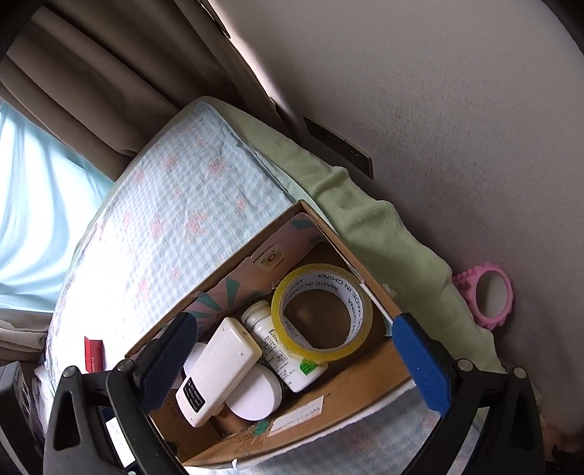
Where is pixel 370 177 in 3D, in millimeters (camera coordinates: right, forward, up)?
(202, 562, 155)

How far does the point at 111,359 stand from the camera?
369 mm

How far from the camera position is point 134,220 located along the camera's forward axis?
0.450 meters

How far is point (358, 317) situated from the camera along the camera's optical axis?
210 mm

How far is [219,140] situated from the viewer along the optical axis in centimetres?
41.5

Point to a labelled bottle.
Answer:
(281, 346)

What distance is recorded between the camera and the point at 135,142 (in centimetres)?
55.9

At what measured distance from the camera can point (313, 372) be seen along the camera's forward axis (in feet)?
0.662

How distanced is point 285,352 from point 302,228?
5.00 inches

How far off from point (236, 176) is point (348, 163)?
0.364m

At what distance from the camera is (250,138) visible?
399 mm

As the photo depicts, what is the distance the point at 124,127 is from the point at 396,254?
0.759 meters

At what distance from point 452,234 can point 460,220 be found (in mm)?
53

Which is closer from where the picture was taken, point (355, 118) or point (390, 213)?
point (390, 213)

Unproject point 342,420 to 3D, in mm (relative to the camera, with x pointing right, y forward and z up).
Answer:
(38, 133, -138)

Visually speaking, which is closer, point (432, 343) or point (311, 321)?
point (432, 343)

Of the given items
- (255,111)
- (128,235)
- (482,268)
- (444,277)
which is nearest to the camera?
(444,277)

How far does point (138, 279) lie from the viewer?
15.25 inches
